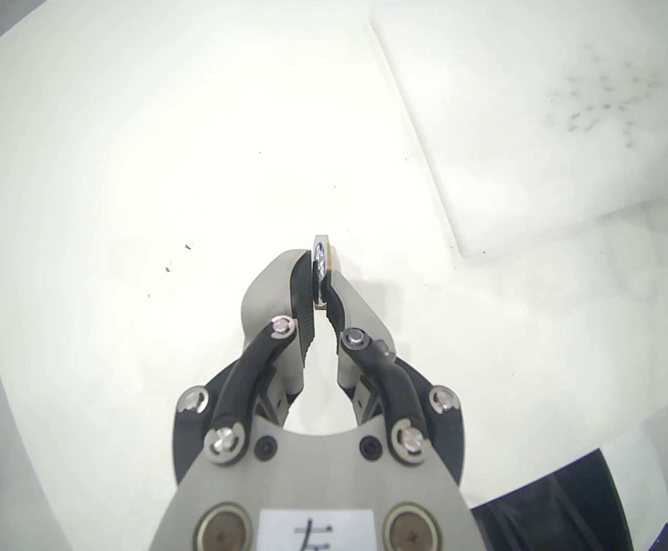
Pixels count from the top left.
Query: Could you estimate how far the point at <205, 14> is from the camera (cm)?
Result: About 20.0cm.
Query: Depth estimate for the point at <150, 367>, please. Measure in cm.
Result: About 19.3cm.
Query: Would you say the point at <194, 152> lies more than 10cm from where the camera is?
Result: Yep.
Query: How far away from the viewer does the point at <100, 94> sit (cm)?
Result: About 20.8cm.
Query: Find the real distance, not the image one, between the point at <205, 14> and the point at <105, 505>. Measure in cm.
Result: About 44.2cm.
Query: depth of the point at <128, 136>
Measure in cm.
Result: About 20.3cm.
